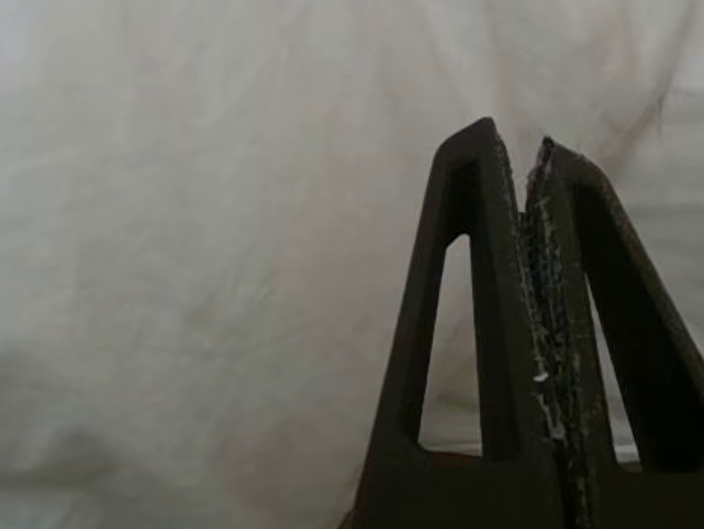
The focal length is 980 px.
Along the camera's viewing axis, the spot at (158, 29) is 32.2cm out.
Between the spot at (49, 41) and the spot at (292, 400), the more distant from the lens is the spot at (292, 400).
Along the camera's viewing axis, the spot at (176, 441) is 33.8cm out.
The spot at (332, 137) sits 34.9cm from the camera.
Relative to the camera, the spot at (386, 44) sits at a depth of 36.6cm.
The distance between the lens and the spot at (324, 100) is 34.8cm.
